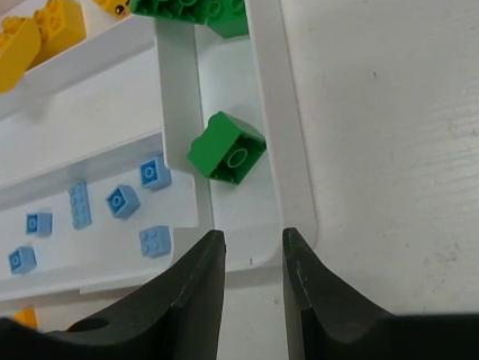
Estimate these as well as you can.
Prompt: Is the gripper positioned right of where the green plastic brick located at (229, 146) is? Write 1 for yes and 0 for no.
Response: 1

Prompt: Given that the blue brick located at (155, 239) won't move, must the green plastic brick located at (229, 146) go left or right to reach it?
Response: left

Prompt: Is the green plastic brick located at (229, 146) located up or down from the blue brick located at (155, 239), as seen in the picture?
Response: up

